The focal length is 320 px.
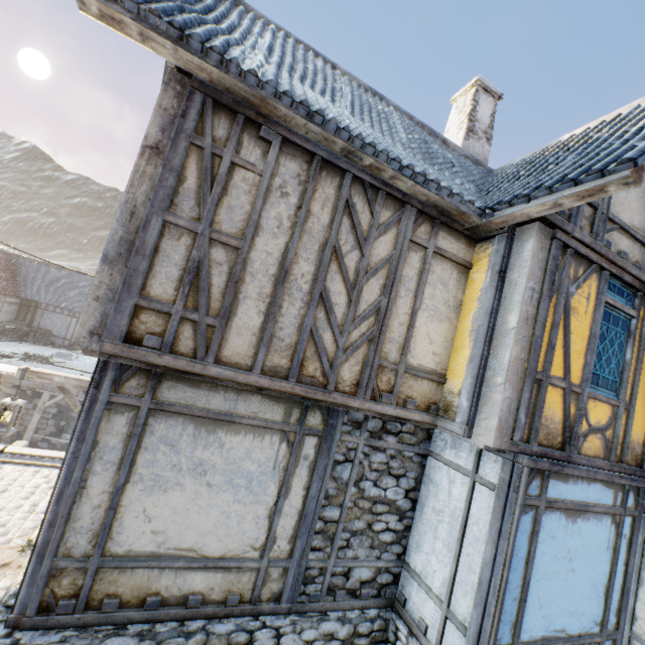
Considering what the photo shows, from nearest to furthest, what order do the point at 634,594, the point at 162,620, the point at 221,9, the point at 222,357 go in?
1. the point at 222,357
2. the point at 162,620
3. the point at 221,9
4. the point at 634,594

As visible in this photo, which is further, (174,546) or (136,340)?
(174,546)

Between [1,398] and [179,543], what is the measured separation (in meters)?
16.8

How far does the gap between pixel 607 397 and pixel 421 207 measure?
13.1 ft

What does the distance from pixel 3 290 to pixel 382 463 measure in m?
29.3

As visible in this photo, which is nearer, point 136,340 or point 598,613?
point 136,340

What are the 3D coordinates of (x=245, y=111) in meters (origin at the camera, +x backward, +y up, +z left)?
(-3.59, 2.35, 0.86)

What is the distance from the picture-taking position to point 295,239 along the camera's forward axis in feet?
12.6

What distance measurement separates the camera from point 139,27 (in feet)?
9.55

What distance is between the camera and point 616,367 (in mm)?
5008

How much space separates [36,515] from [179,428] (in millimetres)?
5342

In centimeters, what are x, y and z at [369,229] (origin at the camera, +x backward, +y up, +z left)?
(-428, 124, -62)

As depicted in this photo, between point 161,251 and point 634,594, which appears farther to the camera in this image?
point 634,594

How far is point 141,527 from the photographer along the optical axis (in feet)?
12.4

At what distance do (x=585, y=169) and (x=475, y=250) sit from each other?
1653 millimetres

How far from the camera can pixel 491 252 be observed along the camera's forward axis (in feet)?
15.5

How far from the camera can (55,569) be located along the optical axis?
3463mm

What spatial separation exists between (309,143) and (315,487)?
4.57 m

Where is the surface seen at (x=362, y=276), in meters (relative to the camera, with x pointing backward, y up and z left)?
(-4.20, 0.60, -0.52)

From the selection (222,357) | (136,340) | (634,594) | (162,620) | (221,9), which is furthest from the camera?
(634,594)

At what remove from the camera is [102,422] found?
3.62 meters

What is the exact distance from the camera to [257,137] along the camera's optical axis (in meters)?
3.70

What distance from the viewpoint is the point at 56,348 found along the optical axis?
2409cm
